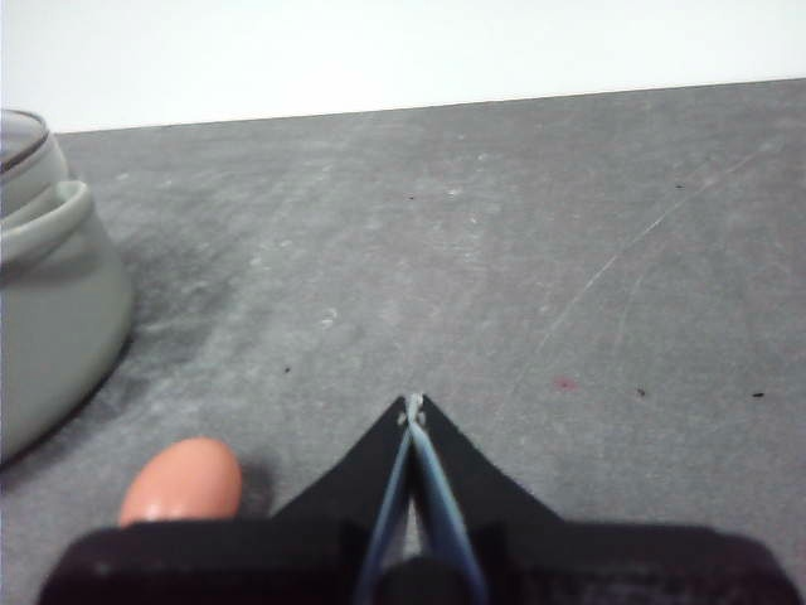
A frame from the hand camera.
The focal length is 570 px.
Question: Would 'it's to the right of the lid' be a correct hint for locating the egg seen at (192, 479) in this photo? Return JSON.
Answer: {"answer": "yes"}

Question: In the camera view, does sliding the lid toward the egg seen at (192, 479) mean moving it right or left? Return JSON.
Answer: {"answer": "right"}

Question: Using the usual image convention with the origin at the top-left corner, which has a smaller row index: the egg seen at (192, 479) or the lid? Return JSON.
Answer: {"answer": "the lid"}

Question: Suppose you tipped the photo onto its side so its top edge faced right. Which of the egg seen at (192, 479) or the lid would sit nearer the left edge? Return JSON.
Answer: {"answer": "the egg"}

